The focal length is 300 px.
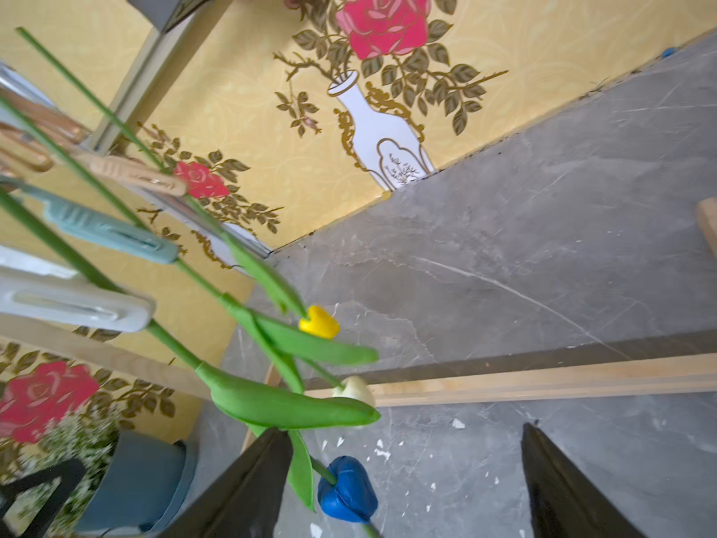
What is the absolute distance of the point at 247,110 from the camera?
1.949 feet

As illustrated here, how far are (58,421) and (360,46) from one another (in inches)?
30.41

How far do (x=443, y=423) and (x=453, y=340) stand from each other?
87mm

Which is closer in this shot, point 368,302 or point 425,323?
point 425,323

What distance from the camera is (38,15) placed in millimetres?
521

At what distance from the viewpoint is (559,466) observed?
0.067m

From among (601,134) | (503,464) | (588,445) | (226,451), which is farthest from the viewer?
(226,451)

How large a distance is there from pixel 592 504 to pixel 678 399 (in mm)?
240

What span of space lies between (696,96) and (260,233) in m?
0.869

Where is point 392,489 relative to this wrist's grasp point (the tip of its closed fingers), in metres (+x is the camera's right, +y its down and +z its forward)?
(0.025, 0.166, 0.222)

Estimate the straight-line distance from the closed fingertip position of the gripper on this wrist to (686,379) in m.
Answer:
0.226

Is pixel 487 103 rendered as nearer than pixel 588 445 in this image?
No

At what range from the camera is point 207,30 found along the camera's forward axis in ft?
1.634

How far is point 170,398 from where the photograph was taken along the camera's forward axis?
28.07 inches

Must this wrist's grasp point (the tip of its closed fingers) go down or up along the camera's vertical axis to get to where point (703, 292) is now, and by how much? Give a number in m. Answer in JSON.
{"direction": "up", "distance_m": 0.033}

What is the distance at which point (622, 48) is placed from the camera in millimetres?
365

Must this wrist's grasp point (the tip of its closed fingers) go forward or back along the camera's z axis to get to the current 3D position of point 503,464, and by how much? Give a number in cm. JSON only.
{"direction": "forward", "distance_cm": 16.2}

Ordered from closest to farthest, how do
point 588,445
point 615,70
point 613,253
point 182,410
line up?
point 588,445
point 613,253
point 615,70
point 182,410

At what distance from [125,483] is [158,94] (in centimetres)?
61.1

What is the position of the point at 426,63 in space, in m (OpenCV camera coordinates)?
(0.110, -0.302, 0.470)

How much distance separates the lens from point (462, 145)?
0.552 meters

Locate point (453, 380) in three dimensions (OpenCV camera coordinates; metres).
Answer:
(0.093, 0.100, 0.280)

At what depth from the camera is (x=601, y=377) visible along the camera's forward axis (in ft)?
0.668

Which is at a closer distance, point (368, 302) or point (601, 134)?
point (601, 134)

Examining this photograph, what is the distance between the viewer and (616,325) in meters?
0.247

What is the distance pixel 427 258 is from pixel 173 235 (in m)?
0.653

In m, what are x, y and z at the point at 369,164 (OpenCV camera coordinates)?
(0.027, -0.202, 0.628)
